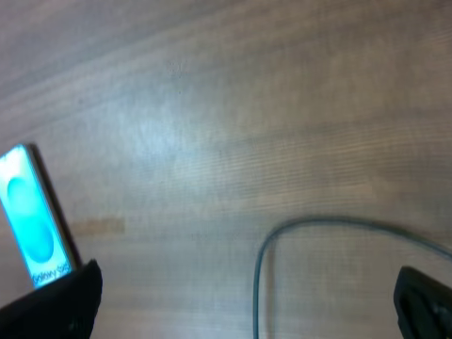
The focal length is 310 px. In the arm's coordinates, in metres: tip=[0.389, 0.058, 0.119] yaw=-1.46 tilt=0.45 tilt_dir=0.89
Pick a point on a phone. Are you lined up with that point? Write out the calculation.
Phone: at (28, 202)
Where the gripper would land: (308, 199)
Offset right in the picture ≈ -0.284 m
Offset up in the picture ≈ -0.026 m
Picture right, in the arm's axes = (cos(yaw), sin(yaw)) = (cos(-1.46), sin(-1.46)) = (0.111, -0.994)
Picture up, in the arm's axes = (-sin(yaw), cos(yaw)) = (0.994, 0.111)
Move = offset right × picture right + offset up × picture up = -0.284 × (0.111, -0.994) + (-0.026) × (0.994, 0.111) = (-0.057, 0.279) m
Goal = tip + move = (0.389, 0.058) + (-0.057, 0.279) = (0.332, 0.337) m
Length of the move = √((-0.057)² + 0.279²) = 0.285 m
Lined up (within 0.02 m)? 0.285 ≥ 0.02, so no
